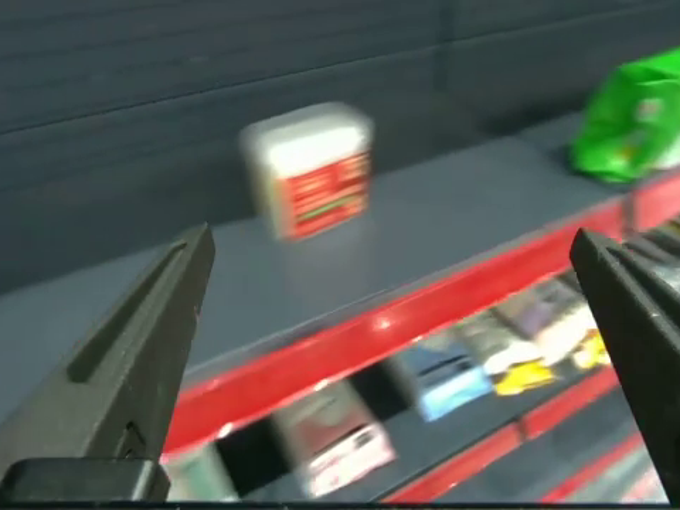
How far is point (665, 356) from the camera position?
8.9cm

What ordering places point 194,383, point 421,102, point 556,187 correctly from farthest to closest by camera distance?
point 421,102, point 556,187, point 194,383

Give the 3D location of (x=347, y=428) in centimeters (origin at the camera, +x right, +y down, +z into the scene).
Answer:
(1.1, 24.1, 64.1)

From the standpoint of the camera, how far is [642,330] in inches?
3.80

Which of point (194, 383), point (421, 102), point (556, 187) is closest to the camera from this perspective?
point (194, 383)

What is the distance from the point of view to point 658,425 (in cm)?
9.2

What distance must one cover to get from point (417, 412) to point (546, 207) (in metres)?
0.41

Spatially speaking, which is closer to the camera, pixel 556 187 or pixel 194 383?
pixel 194 383

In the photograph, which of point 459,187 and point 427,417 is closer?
point 459,187

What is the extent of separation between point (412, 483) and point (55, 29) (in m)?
0.66

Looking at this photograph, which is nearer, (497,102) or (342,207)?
(342,207)

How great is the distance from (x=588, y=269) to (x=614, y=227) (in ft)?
1.12

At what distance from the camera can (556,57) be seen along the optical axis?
674 mm

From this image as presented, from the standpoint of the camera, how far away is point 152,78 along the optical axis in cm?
47.8

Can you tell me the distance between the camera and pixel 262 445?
2.204ft

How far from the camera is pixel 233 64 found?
19.73 inches

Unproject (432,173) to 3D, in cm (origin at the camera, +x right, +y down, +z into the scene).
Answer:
(8.9, -7.8, 44.7)

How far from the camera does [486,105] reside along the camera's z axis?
0.56 m

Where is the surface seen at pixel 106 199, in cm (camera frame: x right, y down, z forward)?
(-22.8, -5.4, 46.6)

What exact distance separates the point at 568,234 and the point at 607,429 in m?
0.88

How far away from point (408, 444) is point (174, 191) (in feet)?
1.54

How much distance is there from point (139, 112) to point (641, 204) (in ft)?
1.63

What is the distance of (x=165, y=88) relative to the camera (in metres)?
0.49
